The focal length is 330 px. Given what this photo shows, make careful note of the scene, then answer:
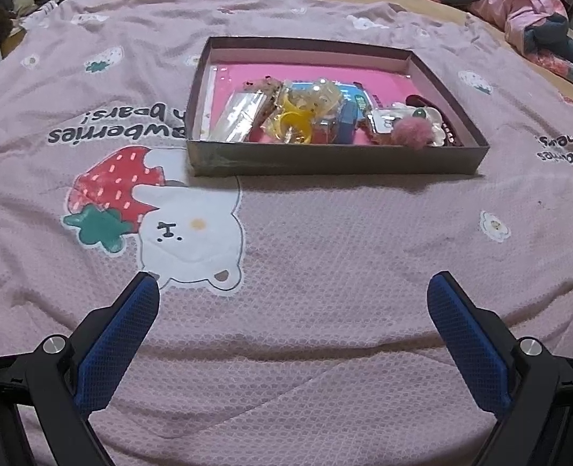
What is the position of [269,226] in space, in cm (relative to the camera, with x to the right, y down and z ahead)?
(-1.2, -0.5, 24.8)

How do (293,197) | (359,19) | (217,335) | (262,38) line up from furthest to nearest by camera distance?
(359,19), (262,38), (293,197), (217,335)

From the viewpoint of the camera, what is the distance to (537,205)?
0.284 m

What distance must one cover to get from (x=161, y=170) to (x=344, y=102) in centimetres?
19.1

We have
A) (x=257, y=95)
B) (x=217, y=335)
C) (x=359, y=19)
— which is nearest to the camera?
(x=217, y=335)

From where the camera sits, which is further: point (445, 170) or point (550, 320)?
point (445, 170)

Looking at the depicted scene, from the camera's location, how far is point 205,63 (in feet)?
1.166

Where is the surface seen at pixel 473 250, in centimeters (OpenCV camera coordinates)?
(15.7, 2.0, 24.9)

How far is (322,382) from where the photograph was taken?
0.184 m

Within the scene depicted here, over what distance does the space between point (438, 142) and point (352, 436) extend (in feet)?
0.902

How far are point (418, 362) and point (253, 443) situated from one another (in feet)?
0.374

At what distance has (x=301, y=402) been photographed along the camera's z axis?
176 millimetres

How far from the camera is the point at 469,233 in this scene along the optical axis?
0.855ft

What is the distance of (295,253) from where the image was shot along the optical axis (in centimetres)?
23.5

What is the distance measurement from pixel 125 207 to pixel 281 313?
147mm

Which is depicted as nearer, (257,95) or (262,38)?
(257,95)

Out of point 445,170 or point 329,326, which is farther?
point 445,170

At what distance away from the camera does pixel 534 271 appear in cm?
23.4

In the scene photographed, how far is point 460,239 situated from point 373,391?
15.0cm

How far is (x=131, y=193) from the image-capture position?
9.92 inches

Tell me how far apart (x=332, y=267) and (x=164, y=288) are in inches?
4.53

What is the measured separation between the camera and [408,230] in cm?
25.6

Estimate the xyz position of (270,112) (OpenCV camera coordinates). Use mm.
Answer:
(-16, -116, 303)
